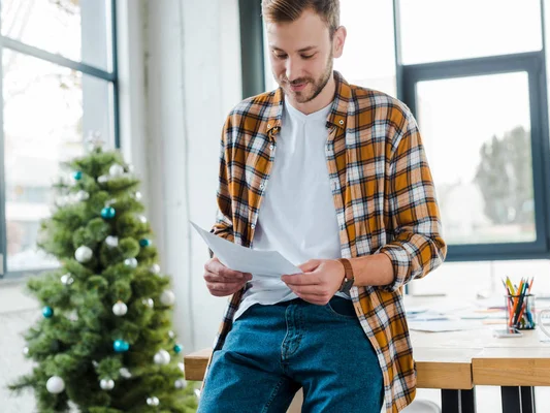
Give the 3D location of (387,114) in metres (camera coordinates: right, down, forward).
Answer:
(0.20, -0.16, 1.33)

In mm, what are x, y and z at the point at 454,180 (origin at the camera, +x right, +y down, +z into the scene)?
(1028, -151, 4289)

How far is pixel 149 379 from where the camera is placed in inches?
114

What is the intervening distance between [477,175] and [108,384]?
2.48m

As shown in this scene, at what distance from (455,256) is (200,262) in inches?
56.3

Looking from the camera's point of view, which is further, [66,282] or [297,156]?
[66,282]

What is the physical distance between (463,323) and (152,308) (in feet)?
4.86

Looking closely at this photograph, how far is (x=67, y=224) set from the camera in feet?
9.37

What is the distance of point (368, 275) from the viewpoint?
1.20 m

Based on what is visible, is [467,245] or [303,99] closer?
[303,99]

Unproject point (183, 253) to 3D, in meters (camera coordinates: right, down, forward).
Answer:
(-0.51, 0.26, 4.15)

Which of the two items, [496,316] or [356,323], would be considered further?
[496,316]

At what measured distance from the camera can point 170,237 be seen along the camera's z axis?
4178 mm

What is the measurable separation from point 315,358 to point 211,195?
295 centimetres

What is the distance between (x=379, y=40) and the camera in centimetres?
437

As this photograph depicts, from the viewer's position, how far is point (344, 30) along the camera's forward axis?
1.43m

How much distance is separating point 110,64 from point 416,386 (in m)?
3.22

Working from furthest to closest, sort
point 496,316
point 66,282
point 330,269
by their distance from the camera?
1. point 66,282
2. point 496,316
3. point 330,269

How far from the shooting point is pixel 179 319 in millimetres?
4143

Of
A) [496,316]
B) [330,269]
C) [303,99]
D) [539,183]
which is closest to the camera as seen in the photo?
[330,269]

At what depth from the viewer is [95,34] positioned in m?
4.03

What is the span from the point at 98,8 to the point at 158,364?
6.83 ft

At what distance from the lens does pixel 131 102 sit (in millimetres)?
4103
